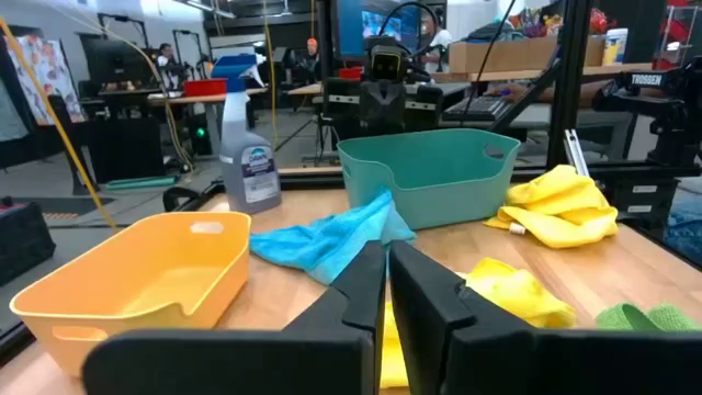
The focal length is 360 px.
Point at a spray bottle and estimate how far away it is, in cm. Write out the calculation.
Pixel: (249, 171)
Endpoints: (228, 55), (257, 211)
Size in the image = sqrt((257 - 228)^2 + (211 - 55)^2) = 159 px
Physical size: about 28.3 cm
Depth = focal length * physical size / size in the image = 360 * 28.3 / 159 = 64.1 cm
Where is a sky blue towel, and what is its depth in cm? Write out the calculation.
Pixel: (318, 247)
Endpoints: (276, 263), (404, 222)
Size in the image = sqrt((404 - 276)^2 + (263 - 222)^2) = 134 px
Physical size: about 18.3 cm
Depth = focal length * physical size / size in the image = 360 * 18.3 / 134 = 49.2 cm
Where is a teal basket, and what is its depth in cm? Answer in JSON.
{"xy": [444, 168], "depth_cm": 70.8}
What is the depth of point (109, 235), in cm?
292.1
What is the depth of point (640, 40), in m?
2.426
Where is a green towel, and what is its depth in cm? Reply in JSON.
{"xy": [622, 317], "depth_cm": 29.1}
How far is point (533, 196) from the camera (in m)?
0.554
